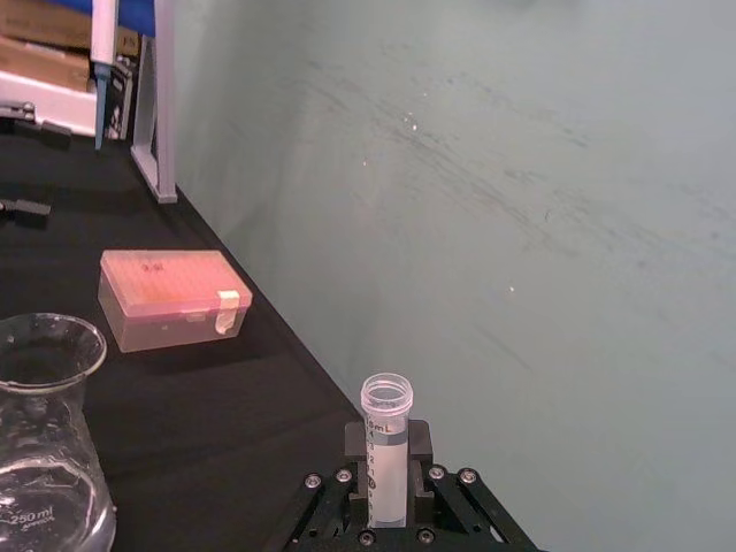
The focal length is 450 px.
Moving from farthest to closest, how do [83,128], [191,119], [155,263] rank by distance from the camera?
[83,128]
[191,119]
[155,263]

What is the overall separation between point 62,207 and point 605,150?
684 mm

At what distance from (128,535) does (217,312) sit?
0.196m

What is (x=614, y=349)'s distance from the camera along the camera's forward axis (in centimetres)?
59.9

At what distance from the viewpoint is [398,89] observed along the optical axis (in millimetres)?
825

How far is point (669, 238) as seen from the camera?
0.546 m

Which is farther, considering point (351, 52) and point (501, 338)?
point (351, 52)

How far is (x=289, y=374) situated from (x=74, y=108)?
4.894ft

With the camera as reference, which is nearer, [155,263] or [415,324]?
[155,263]

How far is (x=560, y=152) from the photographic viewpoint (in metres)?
0.633

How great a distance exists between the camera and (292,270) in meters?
1.086

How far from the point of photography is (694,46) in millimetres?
520

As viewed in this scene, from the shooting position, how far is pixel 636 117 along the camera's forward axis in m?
0.564

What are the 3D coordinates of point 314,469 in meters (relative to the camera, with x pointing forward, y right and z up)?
(0.369, -0.043, -0.158)

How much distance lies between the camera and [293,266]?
1081 millimetres

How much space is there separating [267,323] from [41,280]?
21.7 centimetres

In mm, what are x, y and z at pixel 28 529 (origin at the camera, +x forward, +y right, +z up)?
(200, -150, -112)

